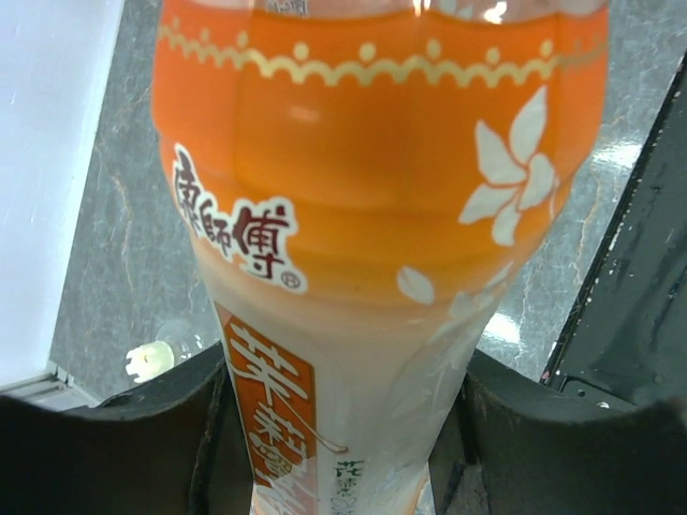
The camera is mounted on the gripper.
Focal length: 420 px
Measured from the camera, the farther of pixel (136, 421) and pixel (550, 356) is pixel (550, 356).
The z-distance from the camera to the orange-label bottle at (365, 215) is 2.0 inches.
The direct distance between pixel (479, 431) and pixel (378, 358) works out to 1.1 inches.
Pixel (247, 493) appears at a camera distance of 4.1 inches.
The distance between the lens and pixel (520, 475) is 2.5 inches.
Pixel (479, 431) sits 3.1 inches from the camera.
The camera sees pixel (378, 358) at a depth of 2.7 inches.
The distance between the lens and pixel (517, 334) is 16.4 inches.
